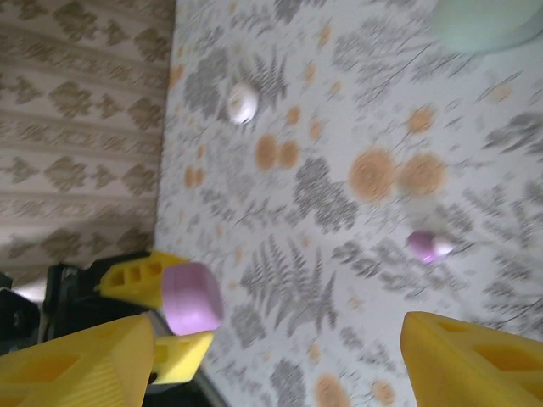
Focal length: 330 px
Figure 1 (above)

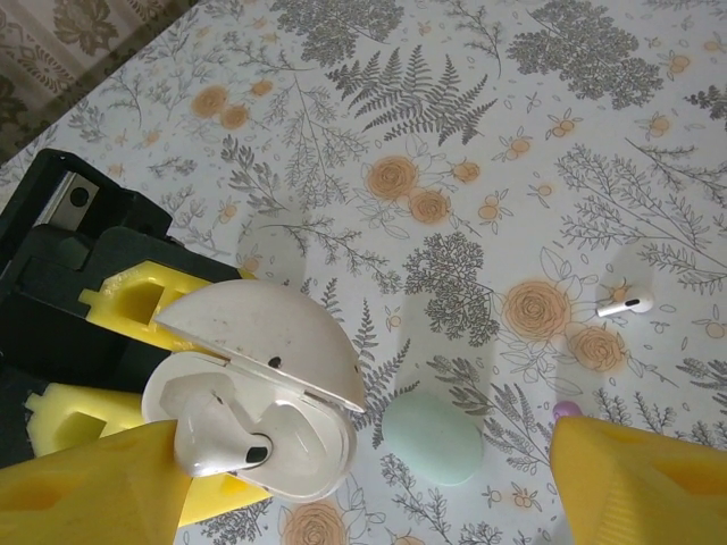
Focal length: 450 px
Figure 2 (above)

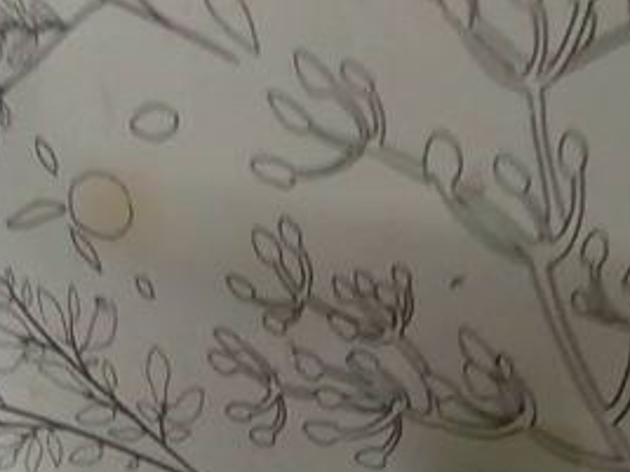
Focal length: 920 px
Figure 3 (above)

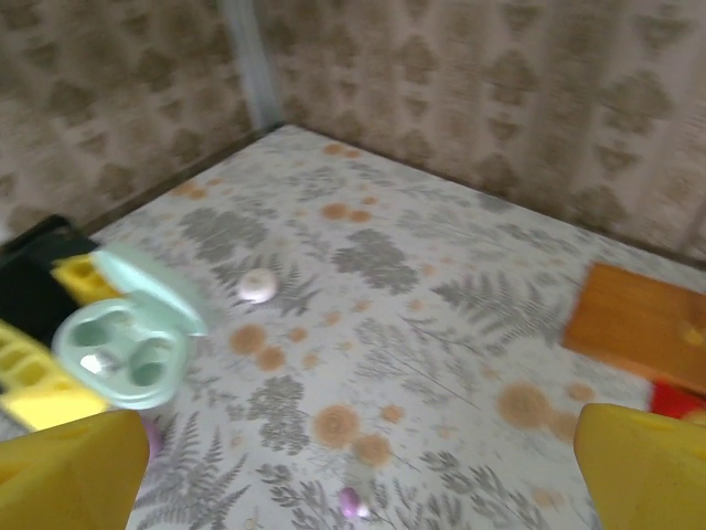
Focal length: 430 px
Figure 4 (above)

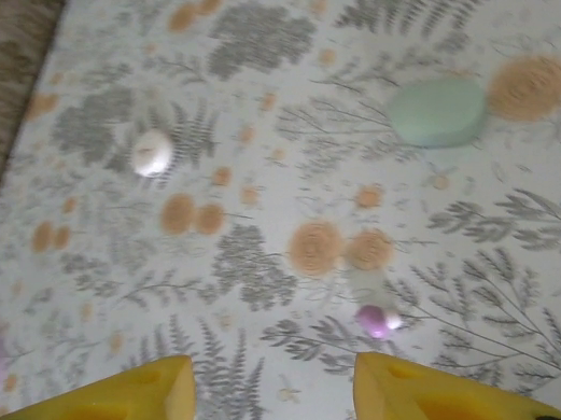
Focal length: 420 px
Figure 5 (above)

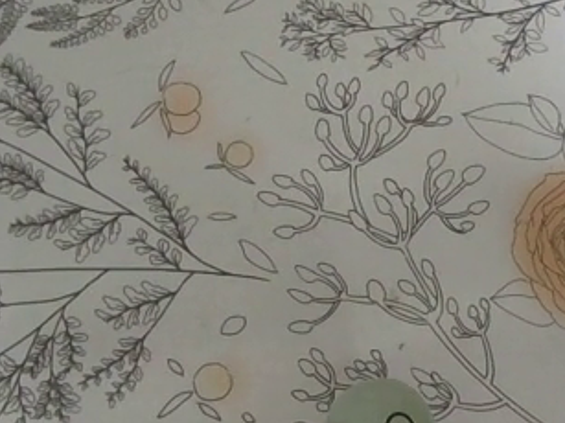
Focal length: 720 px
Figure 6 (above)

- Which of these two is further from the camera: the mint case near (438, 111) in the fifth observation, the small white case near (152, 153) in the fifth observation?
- the small white case
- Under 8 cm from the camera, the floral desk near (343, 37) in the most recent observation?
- no
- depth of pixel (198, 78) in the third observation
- about 10.7 cm
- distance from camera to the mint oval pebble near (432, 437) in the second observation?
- about 24.6 cm
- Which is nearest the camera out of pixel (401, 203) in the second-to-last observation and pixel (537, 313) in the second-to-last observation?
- pixel (537, 313) in the second-to-last observation
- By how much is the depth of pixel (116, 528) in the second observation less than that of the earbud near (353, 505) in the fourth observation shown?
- 26.9 cm
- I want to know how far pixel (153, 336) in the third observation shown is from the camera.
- about 12.0 cm
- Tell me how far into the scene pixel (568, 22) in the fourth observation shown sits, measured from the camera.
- about 45.1 cm
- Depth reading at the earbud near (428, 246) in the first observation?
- about 20.8 cm
